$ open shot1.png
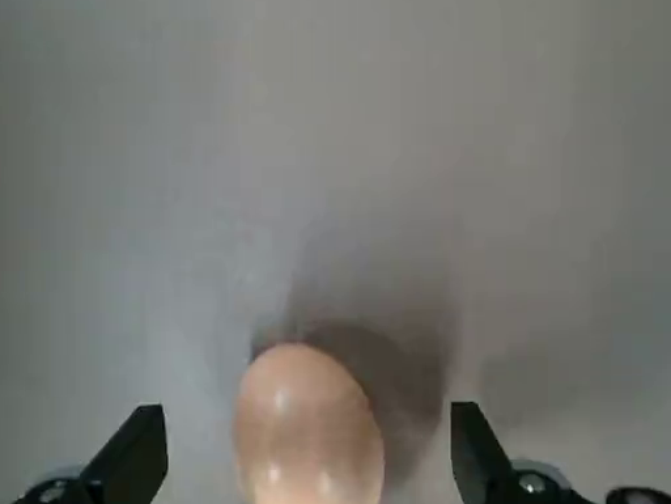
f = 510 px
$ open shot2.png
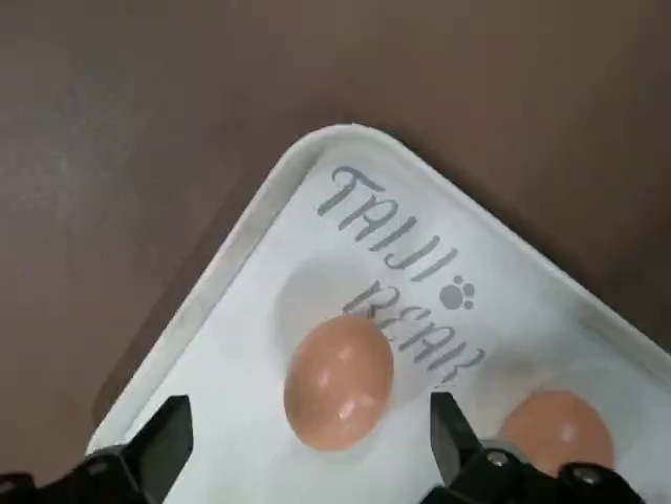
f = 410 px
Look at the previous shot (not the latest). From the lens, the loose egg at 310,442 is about 0.14 m away.
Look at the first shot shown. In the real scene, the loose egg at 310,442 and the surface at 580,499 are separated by 0.07 m, point to point.
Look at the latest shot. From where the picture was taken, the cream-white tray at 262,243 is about 0.18 m away.
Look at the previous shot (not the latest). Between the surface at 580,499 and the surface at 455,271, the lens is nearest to the surface at 580,499.
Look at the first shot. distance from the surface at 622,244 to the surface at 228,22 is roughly 0.14 m
